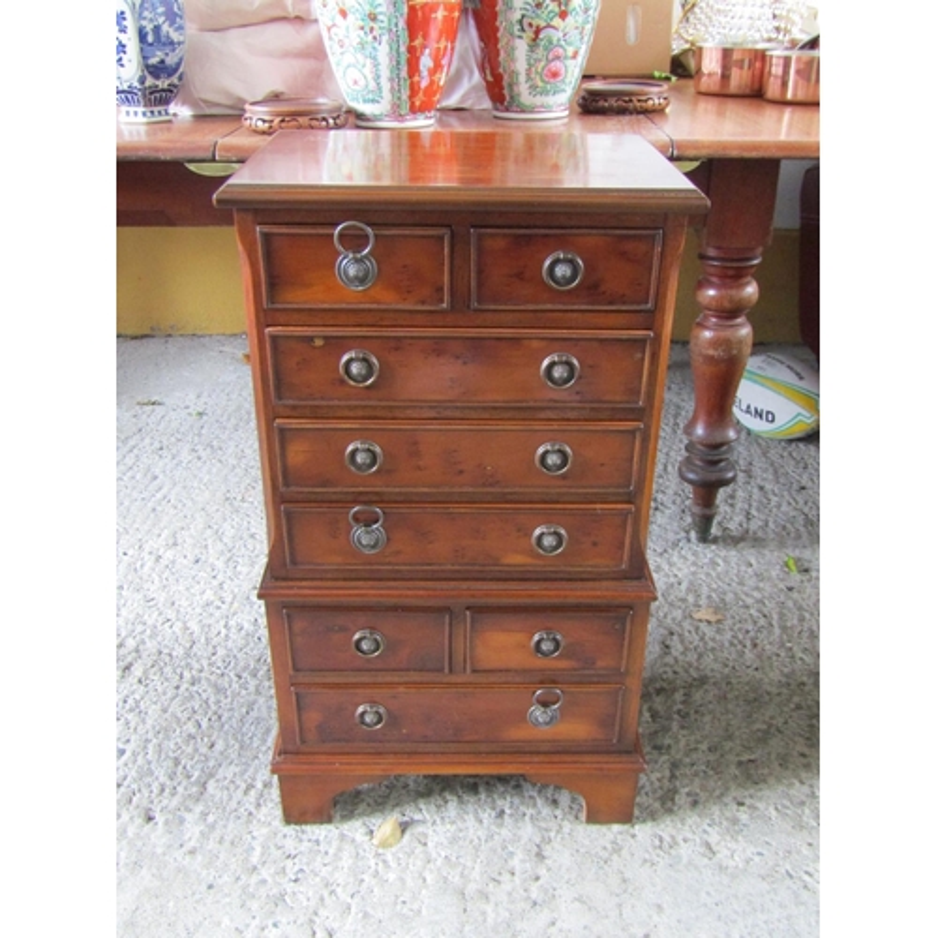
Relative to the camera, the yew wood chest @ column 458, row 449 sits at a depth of 1.59 m.
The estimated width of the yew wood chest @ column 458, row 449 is 0.43 m.
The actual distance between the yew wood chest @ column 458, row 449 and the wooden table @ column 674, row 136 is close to 0.51 m.
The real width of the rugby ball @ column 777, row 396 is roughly 0.17 m.
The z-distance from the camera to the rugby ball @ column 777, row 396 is 2.61 m.
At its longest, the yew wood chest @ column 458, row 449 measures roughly 0.71 m.
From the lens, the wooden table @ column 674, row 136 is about 1.78 m away.
